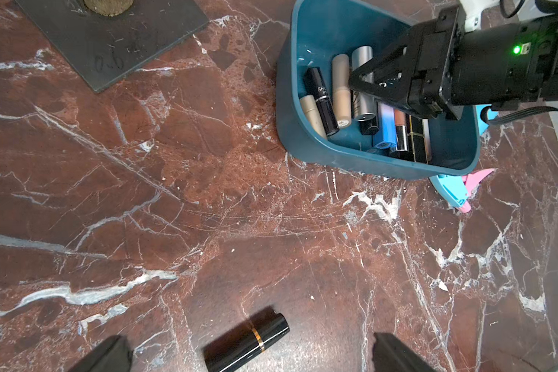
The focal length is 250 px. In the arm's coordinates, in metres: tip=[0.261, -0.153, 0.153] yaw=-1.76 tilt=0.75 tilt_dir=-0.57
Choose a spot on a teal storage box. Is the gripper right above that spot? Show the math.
Teal storage box: at (336, 24)
Where the gripper would land: (198, 299)
Offset right in the image ~ 0.137 m
Offset up in the image ~ 0.277 m
Image right, in the arm's axes = (cos(yaw), sin(yaw)) = (cos(-1.76), sin(-1.76)) = (-0.188, -0.982)
Image up, in the arm's axes = (-sin(yaw), cos(yaw)) = (0.982, -0.188)
Move = offset right * image right + offset up * image up = 0.137 * (-0.188, -0.982) + 0.277 * (0.982, -0.188) = (0.246, -0.187) m
New position = tip + move = (0.261, -0.153) + (0.246, -0.187) = (0.507, -0.340) m
Distance to move = sqrt(0.246**2 + (-0.187)**2) = 0.309 m
Lined up (within 0.02 m)? 0.309 >= 0.02, so no
